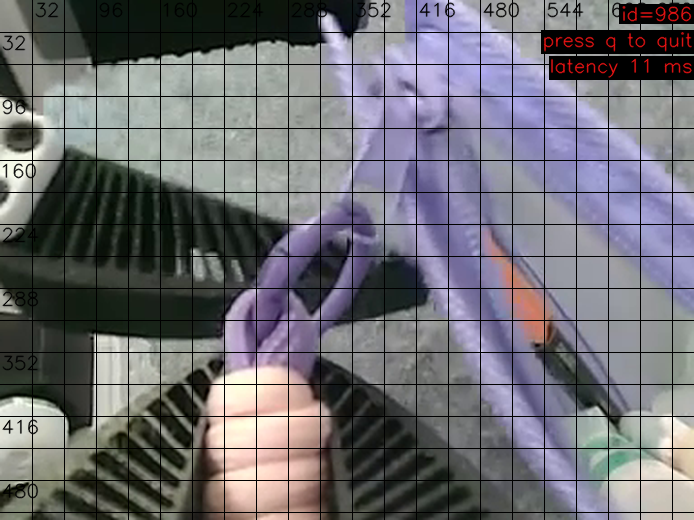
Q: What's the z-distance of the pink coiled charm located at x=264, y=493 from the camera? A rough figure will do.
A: 4 inches
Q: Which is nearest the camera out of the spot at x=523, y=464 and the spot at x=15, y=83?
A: the spot at x=15, y=83
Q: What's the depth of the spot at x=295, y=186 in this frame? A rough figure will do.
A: 15 inches
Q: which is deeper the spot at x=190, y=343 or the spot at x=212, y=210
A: the spot at x=190, y=343
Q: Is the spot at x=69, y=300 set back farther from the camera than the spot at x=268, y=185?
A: no
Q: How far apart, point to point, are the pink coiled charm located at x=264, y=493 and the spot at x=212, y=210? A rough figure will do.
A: 2 inches
